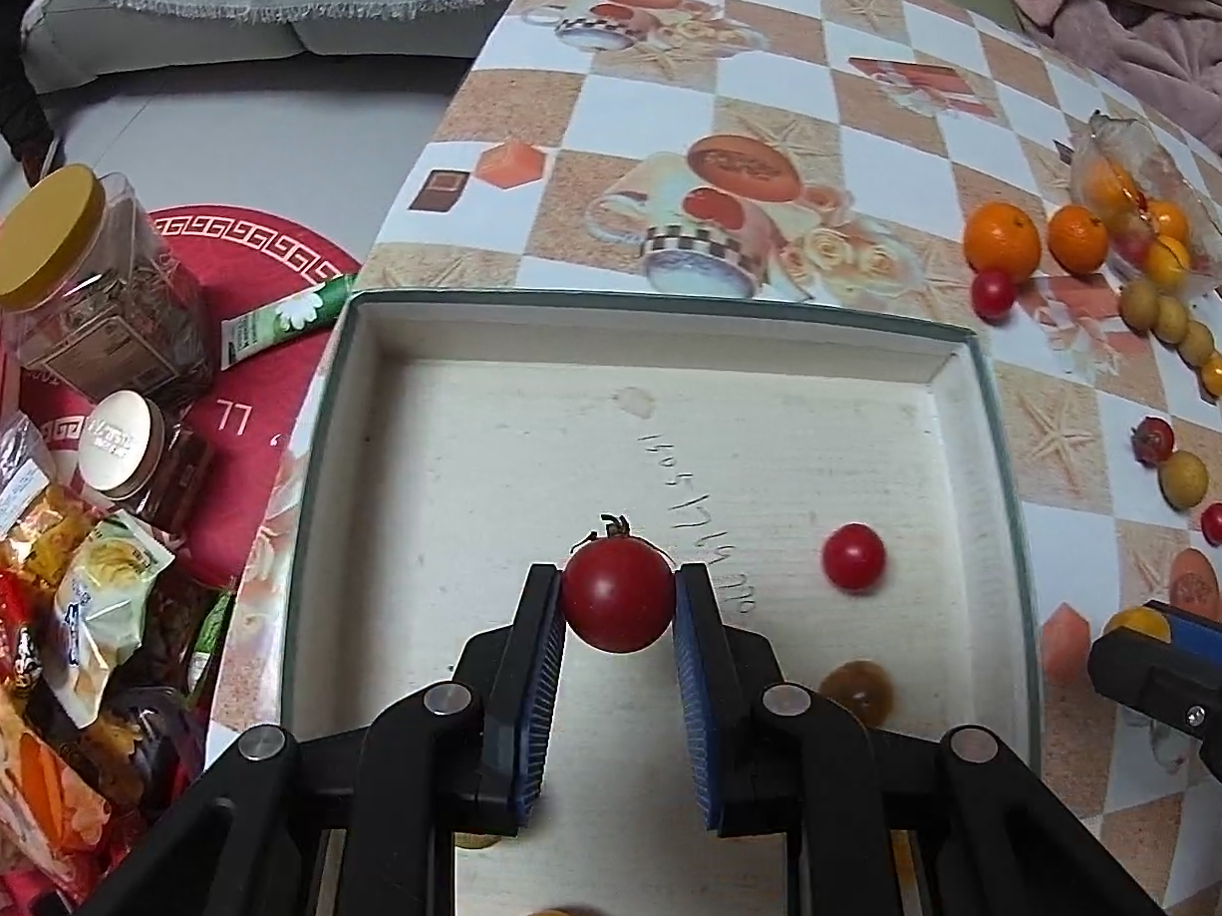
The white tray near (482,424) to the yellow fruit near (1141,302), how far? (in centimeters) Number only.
32.3
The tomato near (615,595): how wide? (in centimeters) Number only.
2.3
